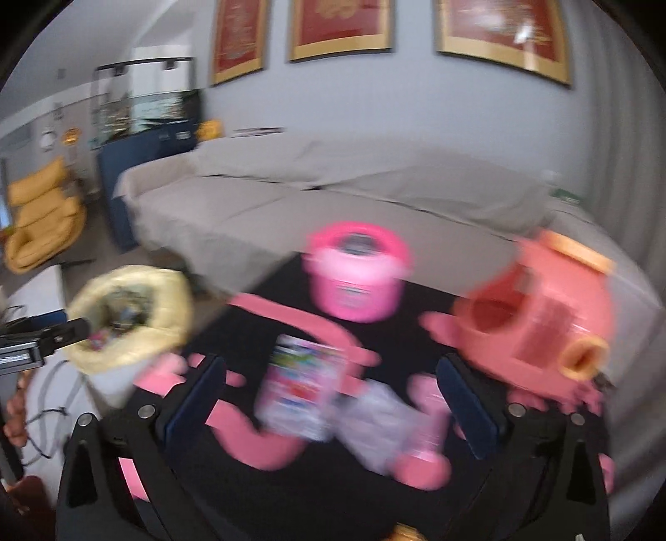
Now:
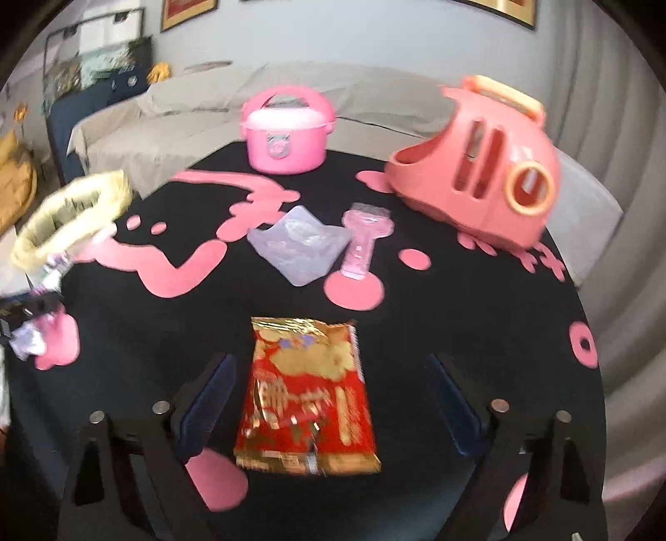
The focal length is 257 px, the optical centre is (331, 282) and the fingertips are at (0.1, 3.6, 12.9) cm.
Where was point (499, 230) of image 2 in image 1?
[551, 390]
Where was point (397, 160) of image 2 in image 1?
[470, 321]
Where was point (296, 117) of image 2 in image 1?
[373, 270]
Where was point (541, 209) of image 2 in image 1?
[590, 373]
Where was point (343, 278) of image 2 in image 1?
[414, 459]
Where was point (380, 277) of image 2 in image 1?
[448, 456]
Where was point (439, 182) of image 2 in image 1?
[507, 355]
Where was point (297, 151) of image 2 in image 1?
[371, 305]
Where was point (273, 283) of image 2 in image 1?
[350, 472]
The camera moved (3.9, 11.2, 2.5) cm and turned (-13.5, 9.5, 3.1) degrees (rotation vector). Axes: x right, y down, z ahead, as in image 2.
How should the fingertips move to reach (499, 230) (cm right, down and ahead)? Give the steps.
Same point in image 1: (551, 390)
Lens distortion: too large to triangulate
Depth by eye ≈ 22.3 cm
Right of the camera ≈ 17.7 cm
Down from the camera ≈ -5.4 cm
Offset = (right, down, depth) - fingertips = (17.7, -5.4, 22.3) - (0.1, 3.6, 12.9) = (17.6, -9.0, 9.4) cm
Between the fingers? no
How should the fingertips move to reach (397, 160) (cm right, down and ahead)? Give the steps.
Same point in image 1: (470, 321)
Lens distortion: too large to triangulate
Depth by eye ≈ 29.3 cm
Right of the camera ≈ 8.5 cm
Down from the camera ≈ -15.6 cm
Offset = (right, down, depth) - fingertips = (8.5, -15.6, 29.3) - (0.1, 3.6, 12.9) = (8.4, -19.2, 16.4) cm
Between the fingers? no
